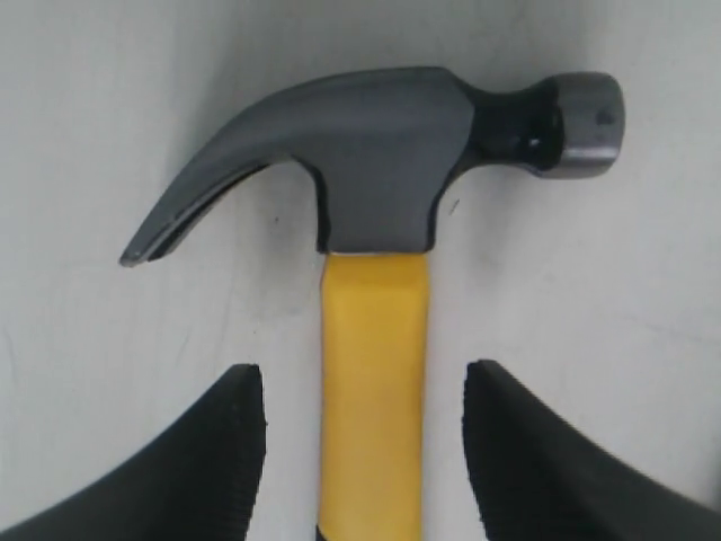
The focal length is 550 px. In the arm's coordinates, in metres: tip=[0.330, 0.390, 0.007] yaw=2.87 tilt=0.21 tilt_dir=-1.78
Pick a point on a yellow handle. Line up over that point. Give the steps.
Yellow handle: at (374, 339)
Spot straight below the gripper: (365, 396)
Offset right in the picture ≈ 0.001 m
Offset up in the picture ≈ 0.014 m
Picture right, in the arm's axes = (cos(yaw), sin(yaw)) = (cos(2.87), sin(2.87)) = (-0.963, 0.268)
Picture up, in the arm's axes = (-sin(yaw), cos(yaw)) = (-0.268, -0.963)
Move = offset right × picture right + offset up × picture up = 0.001 × (-0.963, 0.268) + 0.014 × (-0.268, -0.963) = (-0.005, -0.013) m
New position = tip + move = (0.330, 0.390) + (-0.005, -0.013) = (0.325, 0.377) m
Length of the move = √((-0.005)² + (-0.013)²) = 0.014 m
Already lined up (within 0.02 m)? 0.014 < 0.02, so yes
